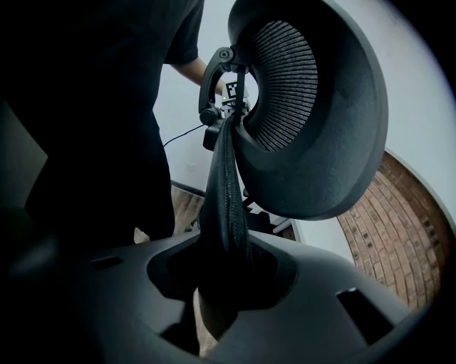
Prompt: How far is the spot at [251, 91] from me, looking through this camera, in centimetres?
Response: 61.3 cm

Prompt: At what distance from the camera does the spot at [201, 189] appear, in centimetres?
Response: 121.0 cm

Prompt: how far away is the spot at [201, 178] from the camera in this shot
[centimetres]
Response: 111.3 cm

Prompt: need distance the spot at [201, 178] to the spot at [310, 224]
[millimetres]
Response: 997 mm

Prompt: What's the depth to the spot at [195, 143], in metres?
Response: 0.892 m

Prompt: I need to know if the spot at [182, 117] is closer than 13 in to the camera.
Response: no

